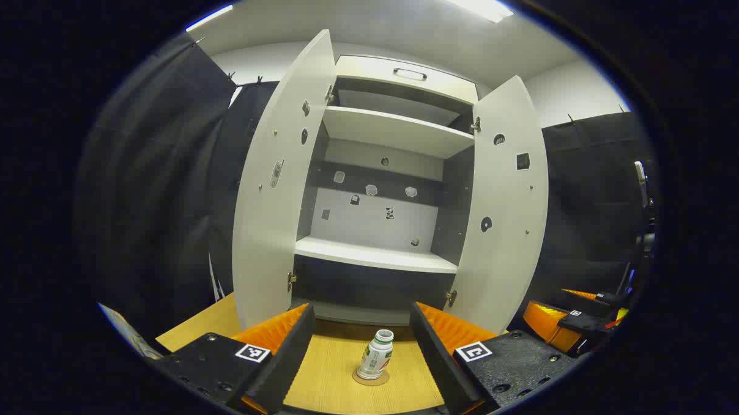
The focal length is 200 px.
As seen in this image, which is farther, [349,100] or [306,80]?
[349,100]

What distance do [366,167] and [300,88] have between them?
51.6 centimetres

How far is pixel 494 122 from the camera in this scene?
40.2cm

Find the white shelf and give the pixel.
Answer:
[374, 256]

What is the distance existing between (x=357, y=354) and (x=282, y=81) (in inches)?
29.12

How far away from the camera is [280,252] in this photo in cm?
36.9

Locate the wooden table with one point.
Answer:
(334, 387)

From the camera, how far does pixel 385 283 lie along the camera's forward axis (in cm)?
70.3

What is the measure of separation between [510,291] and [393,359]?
15.64 inches

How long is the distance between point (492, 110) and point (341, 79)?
0.482m

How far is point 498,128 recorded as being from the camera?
388 mm

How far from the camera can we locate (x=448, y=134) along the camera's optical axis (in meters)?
0.532

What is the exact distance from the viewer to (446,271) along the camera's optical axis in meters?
0.484

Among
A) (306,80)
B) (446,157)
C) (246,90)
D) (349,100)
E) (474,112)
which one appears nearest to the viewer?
(306,80)

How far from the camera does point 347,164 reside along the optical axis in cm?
77.9

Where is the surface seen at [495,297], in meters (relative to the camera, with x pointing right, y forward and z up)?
(0.268, 0.306, -0.212)

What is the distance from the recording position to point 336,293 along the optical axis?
58.4 centimetres

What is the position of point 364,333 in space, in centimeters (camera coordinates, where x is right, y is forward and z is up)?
(-1.2, 52.7, -47.7)

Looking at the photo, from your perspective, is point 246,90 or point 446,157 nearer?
point 446,157

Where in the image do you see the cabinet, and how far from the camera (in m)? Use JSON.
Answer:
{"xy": [382, 192], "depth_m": 0.780}

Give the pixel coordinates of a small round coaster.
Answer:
(381, 379)
